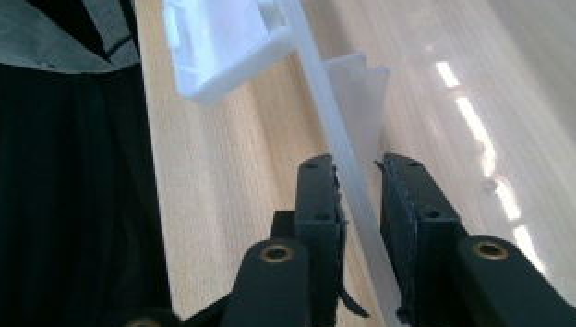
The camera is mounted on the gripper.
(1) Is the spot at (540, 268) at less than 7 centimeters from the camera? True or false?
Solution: False.
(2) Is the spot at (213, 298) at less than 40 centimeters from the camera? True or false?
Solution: True.
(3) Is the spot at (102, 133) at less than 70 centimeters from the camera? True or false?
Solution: True.
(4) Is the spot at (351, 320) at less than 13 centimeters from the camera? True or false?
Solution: False.
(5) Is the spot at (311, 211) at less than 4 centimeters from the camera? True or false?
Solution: False.
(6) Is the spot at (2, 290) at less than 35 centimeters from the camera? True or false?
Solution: True.
